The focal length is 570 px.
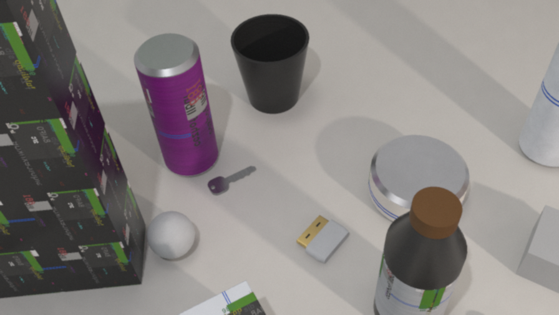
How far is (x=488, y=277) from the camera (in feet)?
1.54

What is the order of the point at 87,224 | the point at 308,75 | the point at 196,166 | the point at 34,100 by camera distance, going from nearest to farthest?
1. the point at 34,100
2. the point at 87,224
3. the point at 196,166
4. the point at 308,75

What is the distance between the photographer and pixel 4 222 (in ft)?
1.30

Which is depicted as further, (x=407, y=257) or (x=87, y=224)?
(x=87, y=224)

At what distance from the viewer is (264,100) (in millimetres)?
581

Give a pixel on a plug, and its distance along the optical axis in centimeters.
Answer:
[322,239], 48.9 centimeters

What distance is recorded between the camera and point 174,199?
53.3 centimetres

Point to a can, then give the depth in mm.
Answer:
[413, 172], 497 mm

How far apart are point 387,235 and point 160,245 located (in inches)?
7.49

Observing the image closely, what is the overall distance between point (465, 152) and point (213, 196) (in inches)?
9.66

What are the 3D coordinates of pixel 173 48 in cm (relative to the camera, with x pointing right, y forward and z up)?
(-8.5, 46.4, 8.8)

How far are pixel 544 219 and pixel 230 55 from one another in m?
0.38

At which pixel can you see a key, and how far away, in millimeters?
[224, 182], 539 millimeters

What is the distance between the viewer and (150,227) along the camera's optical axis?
1.559 ft

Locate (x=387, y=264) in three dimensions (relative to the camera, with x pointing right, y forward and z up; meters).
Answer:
(0.072, 0.386, -0.072)

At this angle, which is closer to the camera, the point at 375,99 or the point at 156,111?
the point at 156,111

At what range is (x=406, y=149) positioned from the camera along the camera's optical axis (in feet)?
1.69

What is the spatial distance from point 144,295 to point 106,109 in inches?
9.03

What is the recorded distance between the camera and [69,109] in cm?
33.9

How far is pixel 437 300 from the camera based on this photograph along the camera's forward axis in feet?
1.27
